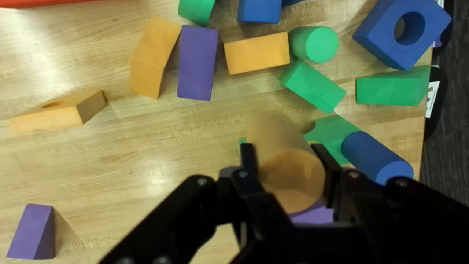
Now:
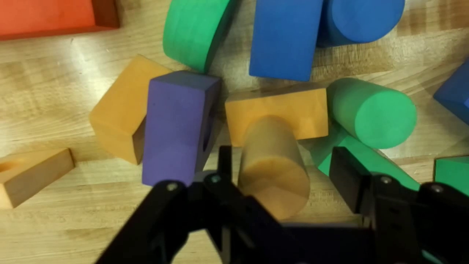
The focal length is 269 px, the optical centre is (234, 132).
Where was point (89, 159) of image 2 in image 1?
[118, 98]
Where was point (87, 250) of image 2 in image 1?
[118, 172]
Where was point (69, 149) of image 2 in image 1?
[101, 91]
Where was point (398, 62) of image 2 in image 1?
[330, 15]
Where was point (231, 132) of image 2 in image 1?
[229, 64]
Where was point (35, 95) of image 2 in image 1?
[72, 49]
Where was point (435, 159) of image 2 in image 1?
[356, 79]
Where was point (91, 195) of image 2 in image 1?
[120, 126]
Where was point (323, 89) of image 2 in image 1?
[286, 32]
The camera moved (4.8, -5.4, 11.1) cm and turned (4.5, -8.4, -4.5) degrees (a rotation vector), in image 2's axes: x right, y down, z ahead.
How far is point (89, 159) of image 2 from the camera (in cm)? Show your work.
Same point in image 1: (118, 98)
Lens distortion: small
Corrected for the turn = (118, 98) rotated by (-4.5, 8.4, 4.5) degrees = (165, 113)
Disparity in x = 165 − 89 = 76 px
Pixels from centre = 165 − 234 = -69 px
Depth = (focal length × move right − pixels from centre × move ahead) ÷ disparity = (269 × 4.8 − (-69) × 11.1) ÷ 76 = (1291.2 − (-765.9)) ÷ 76 = 2057.1 ÷ 76 = 27.1 cm
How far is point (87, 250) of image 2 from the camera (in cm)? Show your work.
Same point in image 1: (118, 172)
Lens distortion: small
Corrected for the turn = (118, 172) rotated by (-4.5, 8.4, 4.5) degrees = (158, 184)
Disparity in x = 158 − 87 = 71 px
Pixels from centre = 158 − 234 = -76 px
Depth = (focal length × move right − pixels from centre × move ahead) ÷ disparity = (269 × 4.8 − (-76) × 11.1) ÷ 71 = (1291.2 − (-843.6)) ÷ 71 = 2134.8 ÷ 71 = 30.1 cm
